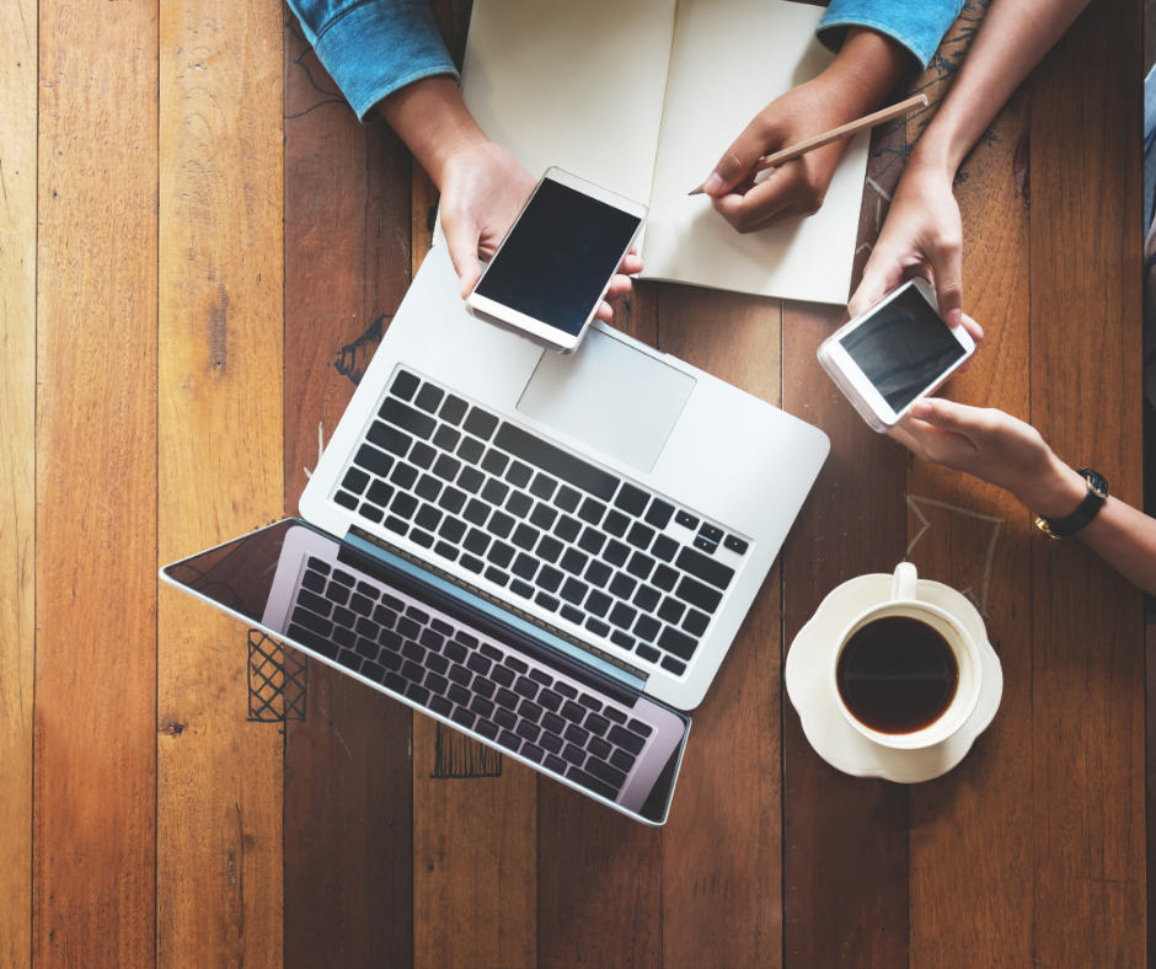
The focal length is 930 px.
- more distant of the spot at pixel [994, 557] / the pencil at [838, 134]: the spot at pixel [994, 557]
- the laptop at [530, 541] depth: 641 millimetres
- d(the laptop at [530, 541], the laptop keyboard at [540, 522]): 15 millimetres
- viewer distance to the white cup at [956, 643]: 638 millimetres
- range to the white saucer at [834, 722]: 668 millimetres
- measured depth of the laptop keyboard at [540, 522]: 639 millimetres
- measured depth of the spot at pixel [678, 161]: 658 millimetres
